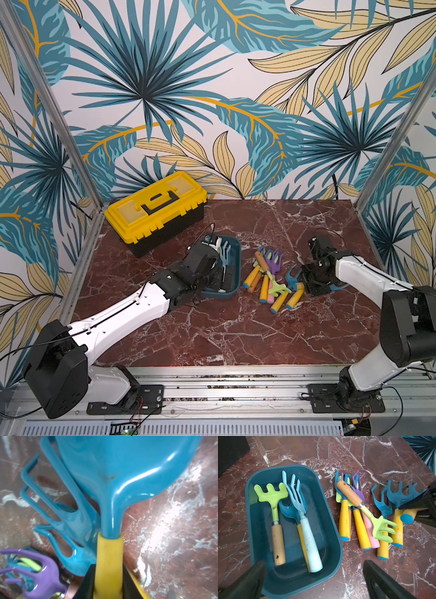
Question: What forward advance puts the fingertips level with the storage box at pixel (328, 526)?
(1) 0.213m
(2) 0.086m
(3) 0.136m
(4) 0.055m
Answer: (3)

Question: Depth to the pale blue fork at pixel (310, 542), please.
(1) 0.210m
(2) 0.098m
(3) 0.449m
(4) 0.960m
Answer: (1)

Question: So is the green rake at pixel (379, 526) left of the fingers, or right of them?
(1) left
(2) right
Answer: (2)

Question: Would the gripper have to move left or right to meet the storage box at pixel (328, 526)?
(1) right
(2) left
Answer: (1)

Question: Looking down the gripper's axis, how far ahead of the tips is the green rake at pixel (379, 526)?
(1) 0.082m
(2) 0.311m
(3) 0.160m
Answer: (3)

